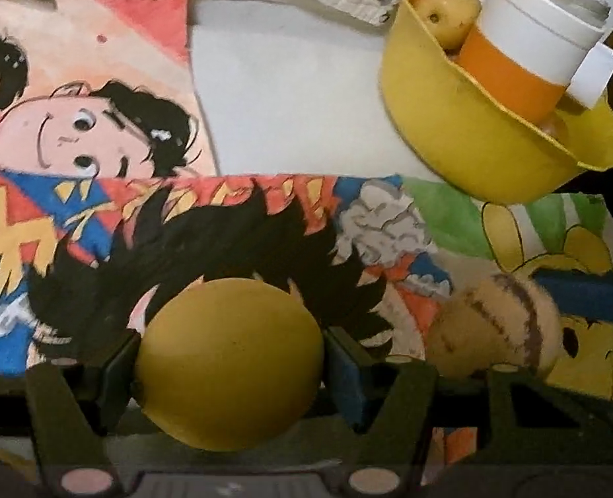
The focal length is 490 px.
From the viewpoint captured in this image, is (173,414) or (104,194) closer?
(173,414)

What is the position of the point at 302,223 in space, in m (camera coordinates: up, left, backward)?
(0.014, 0.002, -0.278)

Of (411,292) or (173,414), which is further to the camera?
(411,292)

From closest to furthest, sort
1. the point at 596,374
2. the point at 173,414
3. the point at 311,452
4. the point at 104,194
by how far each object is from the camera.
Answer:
the point at 173,414 → the point at 311,452 → the point at 104,194 → the point at 596,374

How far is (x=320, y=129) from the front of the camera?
0.33 m

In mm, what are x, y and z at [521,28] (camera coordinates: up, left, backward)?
(132, -139, -261)

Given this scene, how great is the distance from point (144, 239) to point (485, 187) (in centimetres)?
22.8

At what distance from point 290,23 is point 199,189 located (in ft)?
0.61

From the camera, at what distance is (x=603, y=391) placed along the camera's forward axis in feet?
1.04

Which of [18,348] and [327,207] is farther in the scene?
[327,207]

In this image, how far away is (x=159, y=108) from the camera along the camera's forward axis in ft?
0.93

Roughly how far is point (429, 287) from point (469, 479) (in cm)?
22.7

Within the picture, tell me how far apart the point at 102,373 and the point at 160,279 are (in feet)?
0.42

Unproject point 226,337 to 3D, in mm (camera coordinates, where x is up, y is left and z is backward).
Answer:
(-24, 21, -128)

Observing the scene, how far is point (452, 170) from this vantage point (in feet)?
1.06

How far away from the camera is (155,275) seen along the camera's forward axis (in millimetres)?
229

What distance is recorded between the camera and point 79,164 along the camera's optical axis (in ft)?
0.80

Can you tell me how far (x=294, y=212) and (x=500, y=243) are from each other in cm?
16.8

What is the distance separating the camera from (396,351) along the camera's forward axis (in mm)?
260

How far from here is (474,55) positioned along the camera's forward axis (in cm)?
29.9

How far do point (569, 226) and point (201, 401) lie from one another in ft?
1.23

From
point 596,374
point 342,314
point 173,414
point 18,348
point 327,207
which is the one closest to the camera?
point 173,414

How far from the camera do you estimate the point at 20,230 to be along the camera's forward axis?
0.20 metres
